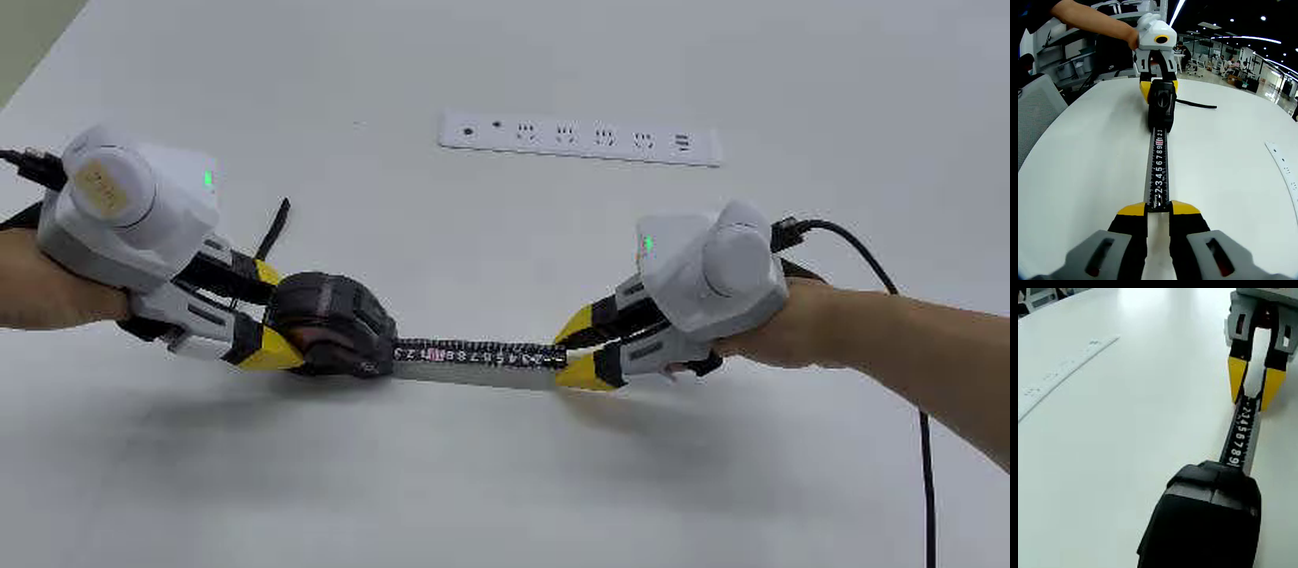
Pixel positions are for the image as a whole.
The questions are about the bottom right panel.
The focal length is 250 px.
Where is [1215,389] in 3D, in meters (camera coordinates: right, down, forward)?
(0.069, -0.048, 0.307)

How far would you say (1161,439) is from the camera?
24.4cm

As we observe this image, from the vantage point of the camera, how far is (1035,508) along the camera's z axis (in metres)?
0.196

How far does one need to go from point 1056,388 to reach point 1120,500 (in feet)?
0.734

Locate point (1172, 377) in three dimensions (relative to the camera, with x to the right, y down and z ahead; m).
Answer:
(0.018, -0.067, 0.335)

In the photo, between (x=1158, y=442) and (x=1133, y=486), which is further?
(x=1158, y=442)

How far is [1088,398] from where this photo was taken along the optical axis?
1.028ft

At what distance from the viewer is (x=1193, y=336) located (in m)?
0.457

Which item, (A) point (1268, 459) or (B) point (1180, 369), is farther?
(B) point (1180, 369)

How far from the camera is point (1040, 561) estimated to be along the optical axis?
159 mm

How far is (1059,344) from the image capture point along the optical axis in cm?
49.4

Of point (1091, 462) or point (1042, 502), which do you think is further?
point (1091, 462)

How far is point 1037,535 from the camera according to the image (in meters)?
0.176

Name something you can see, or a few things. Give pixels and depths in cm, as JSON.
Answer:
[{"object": "blade", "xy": [1240, 432], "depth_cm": 23.5}]

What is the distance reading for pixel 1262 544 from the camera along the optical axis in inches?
6.09

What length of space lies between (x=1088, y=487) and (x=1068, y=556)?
0.063m

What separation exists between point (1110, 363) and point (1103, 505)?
252mm

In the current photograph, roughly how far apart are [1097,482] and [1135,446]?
5.1cm
